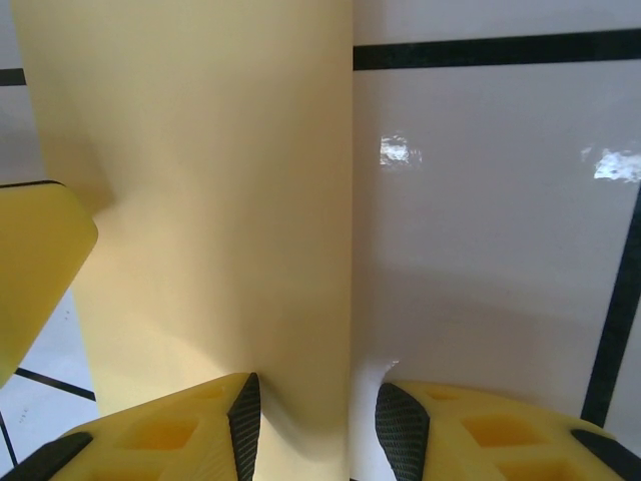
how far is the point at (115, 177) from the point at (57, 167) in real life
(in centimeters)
1.9 cm.
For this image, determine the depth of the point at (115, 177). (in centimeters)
8.8 cm.
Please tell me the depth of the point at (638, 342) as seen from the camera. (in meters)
0.061 m.
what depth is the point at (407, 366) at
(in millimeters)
78 mm.
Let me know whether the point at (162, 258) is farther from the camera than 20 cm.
No.
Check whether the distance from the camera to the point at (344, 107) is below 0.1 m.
Yes.
